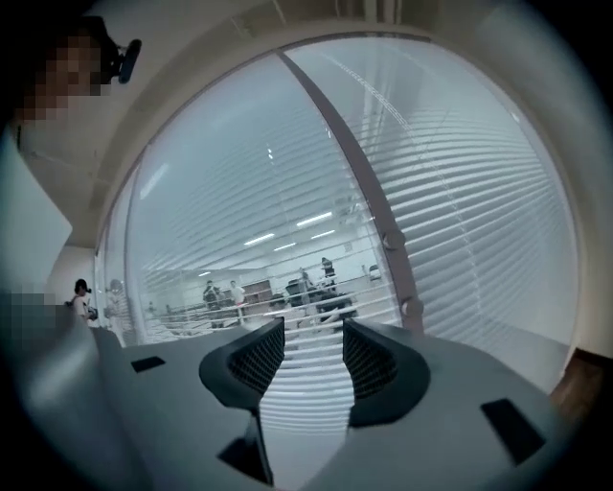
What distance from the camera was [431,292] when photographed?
8.27 inches

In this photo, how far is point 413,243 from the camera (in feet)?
0.747

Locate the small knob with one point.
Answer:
(392,241)

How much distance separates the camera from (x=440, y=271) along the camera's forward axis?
0.209 m

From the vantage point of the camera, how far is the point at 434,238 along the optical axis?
0.219 meters

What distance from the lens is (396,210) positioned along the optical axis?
23.9 cm

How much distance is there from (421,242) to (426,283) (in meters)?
0.075

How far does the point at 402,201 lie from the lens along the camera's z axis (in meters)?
0.236

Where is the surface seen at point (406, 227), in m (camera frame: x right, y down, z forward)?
(0.179, -0.031, 0.233)

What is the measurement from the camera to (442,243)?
21.4cm

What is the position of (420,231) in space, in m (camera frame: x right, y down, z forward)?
(0.205, -0.025, 0.227)

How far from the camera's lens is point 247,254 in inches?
11.81
